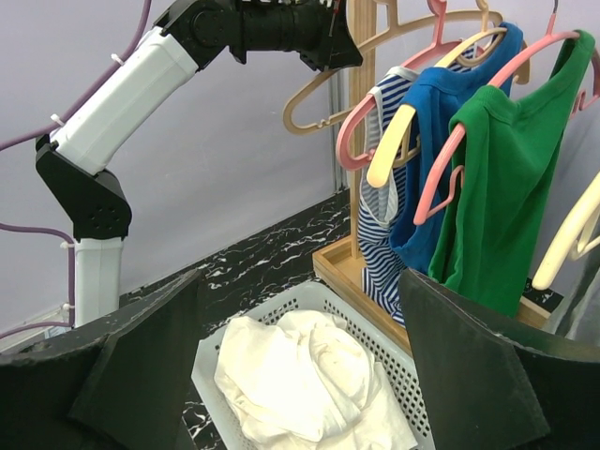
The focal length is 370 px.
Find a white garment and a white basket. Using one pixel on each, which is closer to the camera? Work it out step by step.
White garment: at (303, 386), depth ≈ 49.2 cm
White basket: at (309, 295), depth ≈ 66.5 cm
Compare the depths: 49.2 < 66.5
Closer to the camera: white garment
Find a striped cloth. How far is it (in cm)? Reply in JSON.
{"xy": [382, 205], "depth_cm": 47.2}
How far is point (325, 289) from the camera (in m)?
0.650
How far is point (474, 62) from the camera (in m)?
0.424
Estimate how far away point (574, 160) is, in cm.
60.3
